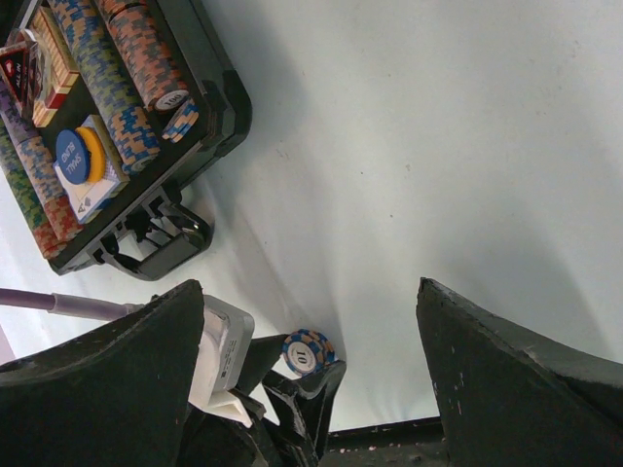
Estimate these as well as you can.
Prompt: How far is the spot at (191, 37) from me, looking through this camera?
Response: The camera is 29.6 cm from the spot at (191, 37).

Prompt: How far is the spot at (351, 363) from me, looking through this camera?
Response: The camera is 34.3 cm from the spot at (351, 363).

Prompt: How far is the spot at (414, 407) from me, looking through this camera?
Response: The camera is 32.1 cm from the spot at (414, 407).

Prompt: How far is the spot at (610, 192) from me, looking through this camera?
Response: The camera is 22.0 cm from the spot at (610, 192).

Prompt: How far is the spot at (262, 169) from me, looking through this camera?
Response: The camera is 34.5 cm from the spot at (262, 169).

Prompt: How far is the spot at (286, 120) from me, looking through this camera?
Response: The camera is 32.0 cm from the spot at (286, 120).

